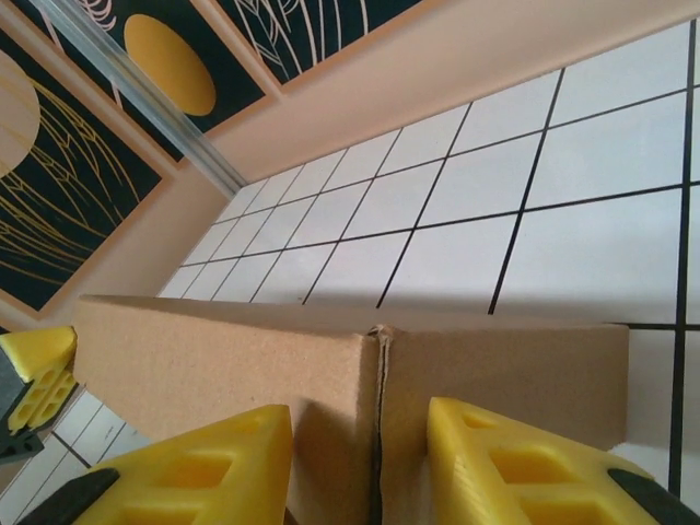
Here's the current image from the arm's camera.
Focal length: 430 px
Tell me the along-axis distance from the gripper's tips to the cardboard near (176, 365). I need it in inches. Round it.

2 inches

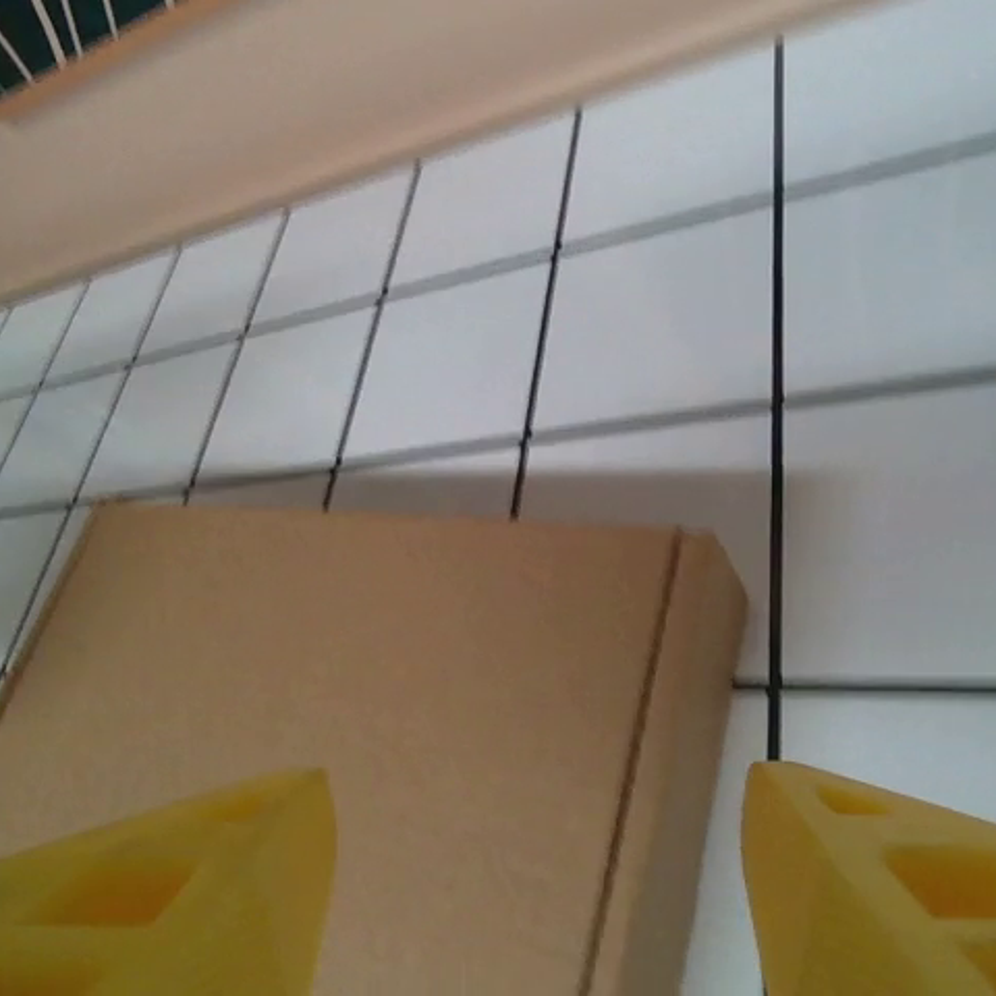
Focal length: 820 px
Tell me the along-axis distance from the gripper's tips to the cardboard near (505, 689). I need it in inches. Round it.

4 inches

